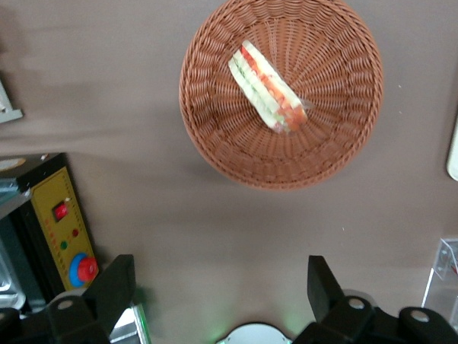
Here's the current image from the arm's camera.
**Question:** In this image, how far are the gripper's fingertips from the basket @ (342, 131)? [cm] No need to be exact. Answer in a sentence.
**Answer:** The gap from the gripper tips to the basket @ (342, 131) is around 37 cm.

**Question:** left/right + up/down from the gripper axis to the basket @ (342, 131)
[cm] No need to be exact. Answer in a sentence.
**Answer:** It's 17 cm to the right and 5 cm up in the gripper's frame.

